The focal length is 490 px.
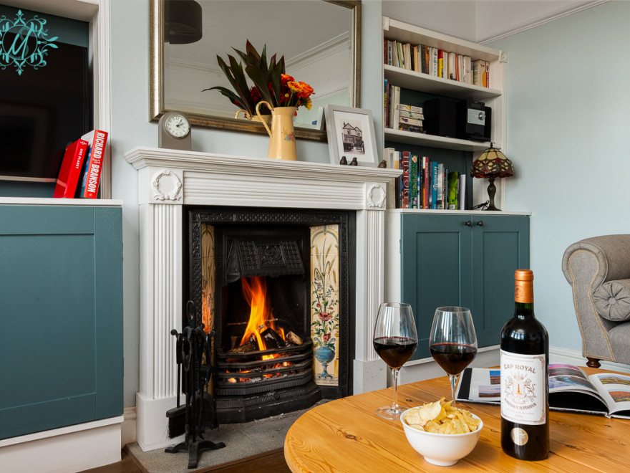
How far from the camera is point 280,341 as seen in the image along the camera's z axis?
2603mm

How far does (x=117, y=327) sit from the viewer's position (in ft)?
6.32

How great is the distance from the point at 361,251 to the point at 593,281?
44.8 inches

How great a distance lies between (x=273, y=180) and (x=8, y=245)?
3.53ft

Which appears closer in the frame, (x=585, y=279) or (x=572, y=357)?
(x=585, y=279)

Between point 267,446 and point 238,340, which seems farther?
point 238,340

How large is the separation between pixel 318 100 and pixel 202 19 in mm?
704

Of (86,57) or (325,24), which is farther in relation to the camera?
(325,24)

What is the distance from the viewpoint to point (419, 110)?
3.29 metres

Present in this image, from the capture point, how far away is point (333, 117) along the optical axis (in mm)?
2641

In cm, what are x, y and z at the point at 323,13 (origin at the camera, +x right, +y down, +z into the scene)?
(5, -120, 266)

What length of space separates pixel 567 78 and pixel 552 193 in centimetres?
77

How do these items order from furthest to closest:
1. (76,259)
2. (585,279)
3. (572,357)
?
1. (572,357)
2. (585,279)
3. (76,259)

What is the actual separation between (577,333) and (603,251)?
104cm

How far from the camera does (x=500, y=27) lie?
359 centimetres

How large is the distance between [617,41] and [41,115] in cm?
319

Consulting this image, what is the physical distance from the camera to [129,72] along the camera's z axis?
214 centimetres

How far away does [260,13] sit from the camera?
2453mm

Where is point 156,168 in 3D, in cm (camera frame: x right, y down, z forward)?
(-64, -27, 201)

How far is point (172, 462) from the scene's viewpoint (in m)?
1.90

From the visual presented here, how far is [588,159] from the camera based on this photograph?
310 cm

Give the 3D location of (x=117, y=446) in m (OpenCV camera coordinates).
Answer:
(-0.77, 0.82, 1.95)

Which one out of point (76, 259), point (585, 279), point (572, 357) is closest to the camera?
point (76, 259)
